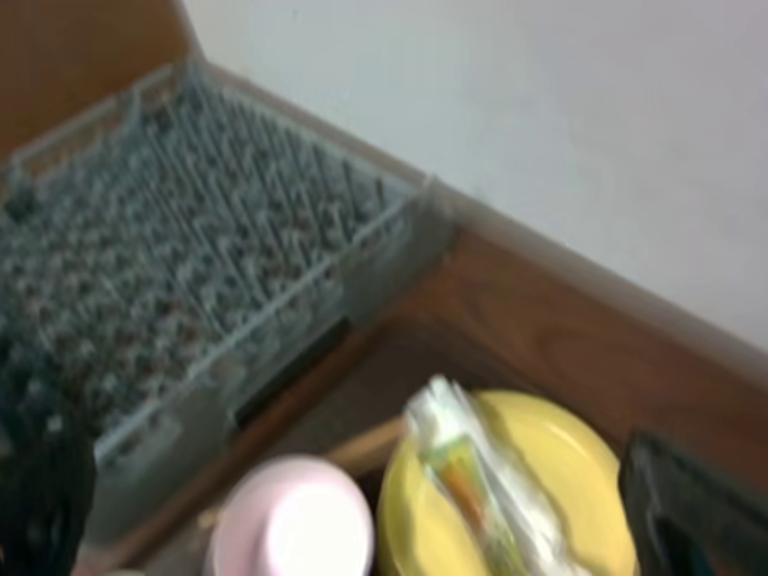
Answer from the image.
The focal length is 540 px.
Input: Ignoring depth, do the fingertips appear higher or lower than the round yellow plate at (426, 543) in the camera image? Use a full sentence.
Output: The fingertips are higher in the camera image.
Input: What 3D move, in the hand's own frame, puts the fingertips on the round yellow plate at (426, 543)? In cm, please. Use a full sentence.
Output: The arm brings its fingertips to the round yellow plate at (426, 543) by translating the gripper 6 cm right, 29 cm down and 22 cm forward.
